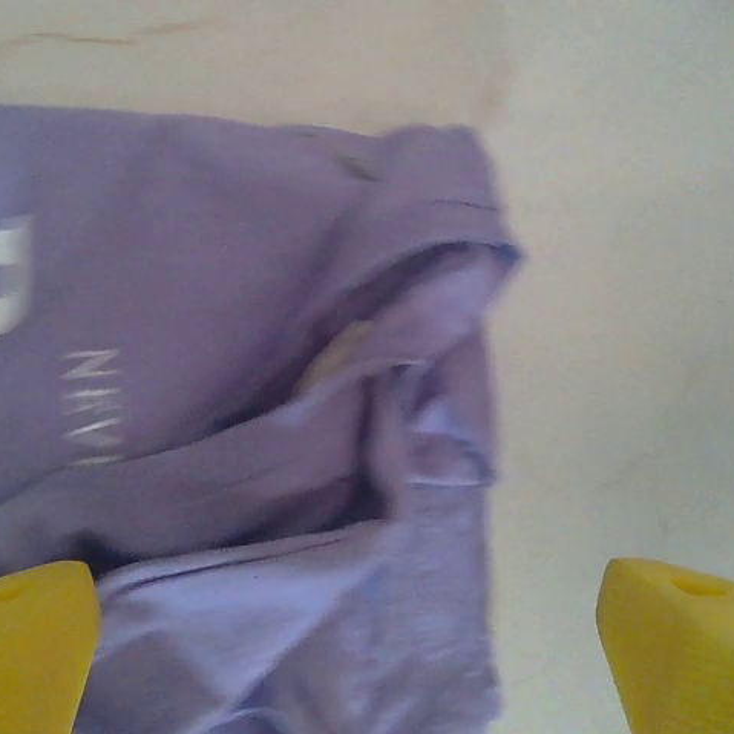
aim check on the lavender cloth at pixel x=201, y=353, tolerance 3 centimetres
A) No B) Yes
A) No
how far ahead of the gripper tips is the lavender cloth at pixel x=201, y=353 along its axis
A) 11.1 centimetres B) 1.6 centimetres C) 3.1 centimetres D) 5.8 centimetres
A) 11.1 centimetres
